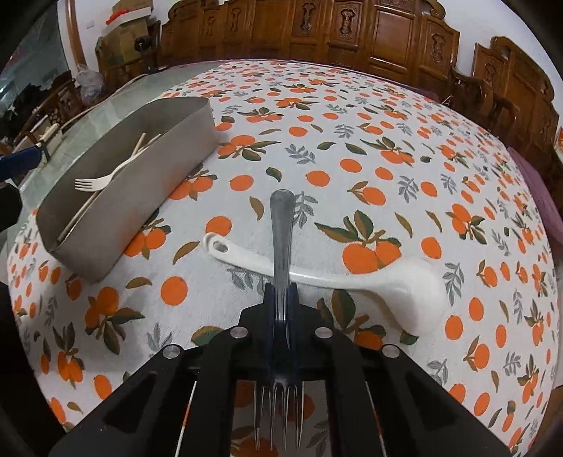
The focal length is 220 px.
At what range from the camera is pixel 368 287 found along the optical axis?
124mm

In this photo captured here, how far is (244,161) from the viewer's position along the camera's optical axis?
0.655ft

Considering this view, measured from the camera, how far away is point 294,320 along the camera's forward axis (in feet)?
0.291

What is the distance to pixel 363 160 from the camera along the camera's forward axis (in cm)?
20.0

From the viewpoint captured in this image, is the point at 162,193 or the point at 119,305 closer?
the point at 119,305

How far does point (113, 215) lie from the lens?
0.416ft

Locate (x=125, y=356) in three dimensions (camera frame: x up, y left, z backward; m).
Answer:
(-0.081, 0.106, -0.103)

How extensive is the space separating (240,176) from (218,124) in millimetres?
120

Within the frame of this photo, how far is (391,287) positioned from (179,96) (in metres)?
0.481

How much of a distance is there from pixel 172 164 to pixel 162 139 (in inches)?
1.07

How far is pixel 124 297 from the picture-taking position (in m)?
0.126

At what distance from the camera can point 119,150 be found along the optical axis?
0.200 metres

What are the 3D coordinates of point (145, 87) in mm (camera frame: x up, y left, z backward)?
(496, 442, -480)

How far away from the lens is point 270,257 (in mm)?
143

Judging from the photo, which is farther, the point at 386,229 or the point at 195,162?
the point at 195,162

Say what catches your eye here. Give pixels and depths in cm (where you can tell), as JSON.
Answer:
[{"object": "white ladle", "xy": [352, 281], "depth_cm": 12.9}, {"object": "desk", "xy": [352, 141], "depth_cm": 22.0}, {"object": "metal tray", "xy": [141, 197], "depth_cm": 14.8}, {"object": "metal fork", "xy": [282, 225]}]

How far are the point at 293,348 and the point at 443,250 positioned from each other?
15.1 centimetres

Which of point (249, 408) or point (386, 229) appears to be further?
point (386, 229)
